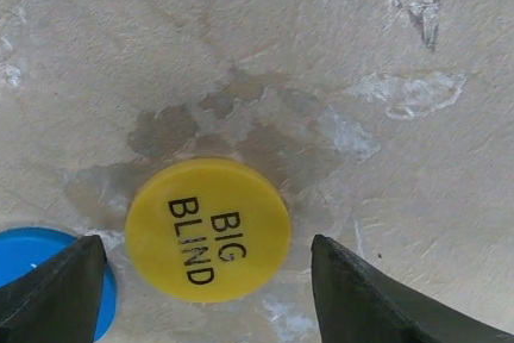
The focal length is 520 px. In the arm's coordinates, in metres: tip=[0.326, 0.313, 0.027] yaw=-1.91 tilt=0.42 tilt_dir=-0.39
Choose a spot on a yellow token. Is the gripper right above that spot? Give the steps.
Yellow token: at (206, 229)
Spot straight below the gripper: (203, 257)
Offset right in the picture ~ 0.001 m
Offset up in the picture ~ 0.010 m
Picture right, in the arm's axes = (cos(yaw), sin(yaw)) = (cos(-1.91), sin(-1.91)) = (-0.333, -0.943)
Picture up, in the arm's axes = (-sin(yaw), cos(yaw)) = (0.943, -0.333)
Move = offset right * picture right + offset up * picture up = 0.001 * (-0.333, -0.943) + 0.010 * (0.943, -0.333) = (0.009, -0.004) m
Goal = tip + move = (0.326, 0.313) + (0.009, -0.004) = (0.335, 0.309) m
Distance to move = sqrt(0.009**2 + (-0.004)**2) = 0.010 m
Lined up (within 0.02 m)? 0.010 < 0.02, so yes
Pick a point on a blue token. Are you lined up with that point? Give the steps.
Blue token: at (17, 249)
Spot straight below the gripper: (203, 257)
Offset right in the picture ~ -0.056 m
Offset up in the picture ~ 0.003 m
Picture right, in the arm's axes = (cos(yaw), sin(yaw)) = (cos(-1.91), sin(-1.91)) = (-0.333, -0.943)
Picture up, in the arm's axes = (-sin(yaw), cos(yaw)) = (0.943, -0.333)
Move = offset right * picture right + offset up * picture up = -0.056 * (-0.333, -0.943) + 0.003 * (0.943, -0.333) = (0.021, 0.052) m
Goal = tip + move = (0.326, 0.313) + (0.021, 0.052) = (0.347, 0.365) m
Distance to move = sqrt(0.021**2 + 0.052**2) = 0.056 m
Lined up (within 0.02 m)? 0.056 >= 0.02, so no
